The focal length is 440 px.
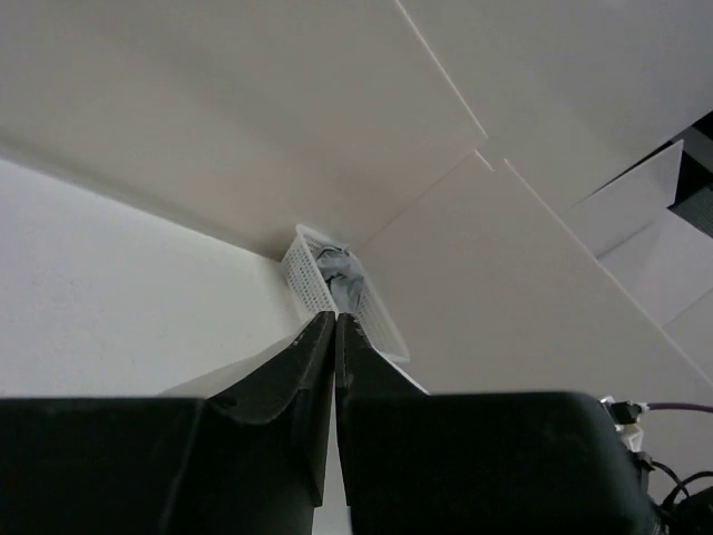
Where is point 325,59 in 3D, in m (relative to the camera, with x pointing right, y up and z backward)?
(-0.036, 0.346, -0.698)

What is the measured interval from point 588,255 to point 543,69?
1.336 ft

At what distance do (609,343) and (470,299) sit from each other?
281mm

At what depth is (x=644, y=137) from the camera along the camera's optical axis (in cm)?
127.4

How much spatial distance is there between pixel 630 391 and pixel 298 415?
889 millimetres

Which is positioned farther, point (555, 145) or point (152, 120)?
point (555, 145)

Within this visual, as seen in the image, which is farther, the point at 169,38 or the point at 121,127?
the point at 121,127

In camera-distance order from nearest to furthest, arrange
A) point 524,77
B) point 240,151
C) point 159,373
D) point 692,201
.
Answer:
1. point 159,373
2. point 240,151
3. point 524,77
4. point 692,201

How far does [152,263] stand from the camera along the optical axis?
69.8 centimetres

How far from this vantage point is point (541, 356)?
2.826ft

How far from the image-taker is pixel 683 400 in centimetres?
73.6

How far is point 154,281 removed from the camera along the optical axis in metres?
0.676

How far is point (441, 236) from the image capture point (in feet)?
3.416

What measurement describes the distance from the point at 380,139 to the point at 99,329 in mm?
616

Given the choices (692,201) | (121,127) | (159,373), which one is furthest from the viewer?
(692,201)

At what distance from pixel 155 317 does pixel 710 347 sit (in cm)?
175.0

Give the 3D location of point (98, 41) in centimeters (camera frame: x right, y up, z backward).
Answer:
(-32.4, 30.1, -55.8)

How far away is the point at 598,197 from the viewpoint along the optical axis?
4.663 feet

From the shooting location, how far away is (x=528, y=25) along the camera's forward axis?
2.663 ft

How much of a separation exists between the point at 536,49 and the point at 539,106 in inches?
6.35

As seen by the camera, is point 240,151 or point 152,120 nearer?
point 152,120

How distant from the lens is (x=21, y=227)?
0.552 meters

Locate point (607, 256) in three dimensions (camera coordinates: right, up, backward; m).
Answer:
(1.073, 0.070, -1.781)
